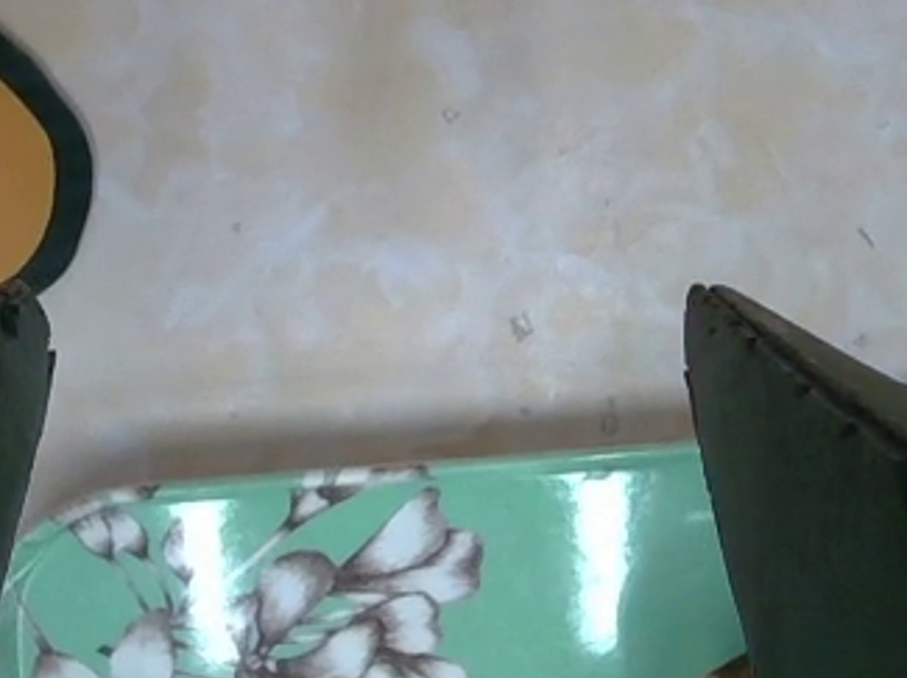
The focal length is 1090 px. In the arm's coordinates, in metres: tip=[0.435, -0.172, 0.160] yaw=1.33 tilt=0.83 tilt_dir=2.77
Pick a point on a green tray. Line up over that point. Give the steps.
Green tray: at (411, 657)
Going straight down, the gripper lands at: (299, 225)
Error right in the picture ≈ 0.031 m
Error up in the picture ≈ -0.122 m
Picture right, in the arm's axes = (cos(yaw), sin(yaw)) = (cos(1.33), sin(1.33)) = (0.238, 0.971)
Picture up, in the arm's axes = (-sin(yaw), cos(yaw)) = (-0.971, 0.238)
Move = error right * picture right + error up * picture up = 0.031 * (0.238, 0.971) + (-0.122) * (-0.971, 0.238) = (0.126, 0.001) m
Target = tip + move = (0.435, -0.172) + (0.126, 0.001) = (0.561, -0.171) m
Length of the move = sqrt(0.126^2 + 0.001^2) = 0.126 m
Lined up before moving (within 0.02 m)? 0.126 >= 0.02, so no
